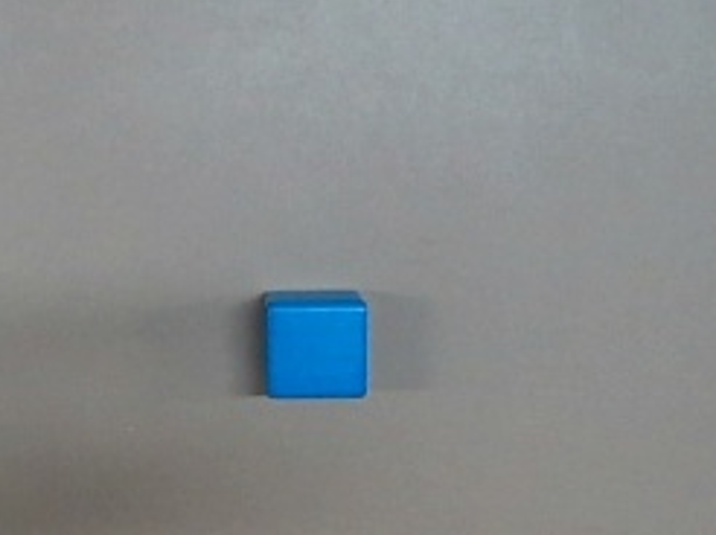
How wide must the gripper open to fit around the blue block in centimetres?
roughly 5.0 cm
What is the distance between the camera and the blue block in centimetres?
roughly 56.0 cm
